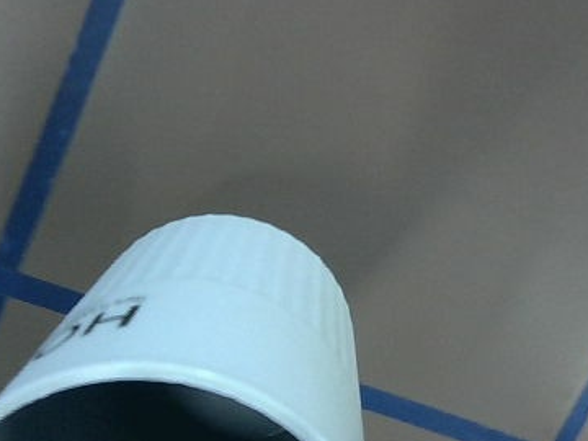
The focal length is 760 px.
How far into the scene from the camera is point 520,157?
0.935 ft

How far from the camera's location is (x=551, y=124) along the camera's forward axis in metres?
0.283

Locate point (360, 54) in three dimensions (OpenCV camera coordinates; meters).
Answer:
(0.023, -0.058, 0.266)

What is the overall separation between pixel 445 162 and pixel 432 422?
108 mm

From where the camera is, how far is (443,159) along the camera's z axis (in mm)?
281

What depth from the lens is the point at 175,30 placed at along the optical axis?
0.837ft

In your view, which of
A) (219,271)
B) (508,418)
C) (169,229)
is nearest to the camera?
(219,271)

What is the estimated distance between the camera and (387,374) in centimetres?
30.1

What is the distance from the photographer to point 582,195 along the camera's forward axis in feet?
0.961

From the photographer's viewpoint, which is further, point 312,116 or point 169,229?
point 312,116

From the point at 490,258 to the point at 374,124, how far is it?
0.072 m

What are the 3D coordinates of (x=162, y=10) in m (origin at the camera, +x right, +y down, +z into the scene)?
(-0.043, -0.069, 0.253)

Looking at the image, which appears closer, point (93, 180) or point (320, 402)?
point (320, 402)

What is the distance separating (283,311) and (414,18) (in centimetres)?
14.6

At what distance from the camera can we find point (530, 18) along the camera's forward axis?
0.892 ft

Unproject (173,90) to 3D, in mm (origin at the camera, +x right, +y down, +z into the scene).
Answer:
(-41, -44, 260)

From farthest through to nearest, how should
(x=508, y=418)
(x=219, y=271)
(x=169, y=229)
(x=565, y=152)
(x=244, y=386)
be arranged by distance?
(x=508, y=418), (x=565, y=152), (x=169, y=229), (x=219, y=271), (x=244, y=386)

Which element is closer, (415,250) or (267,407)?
(267,407)

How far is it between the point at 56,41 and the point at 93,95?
0.067ft

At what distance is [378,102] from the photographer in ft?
0.891

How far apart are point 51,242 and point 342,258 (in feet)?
0.346

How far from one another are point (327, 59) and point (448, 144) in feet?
0.180

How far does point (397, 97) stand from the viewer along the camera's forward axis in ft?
0.892
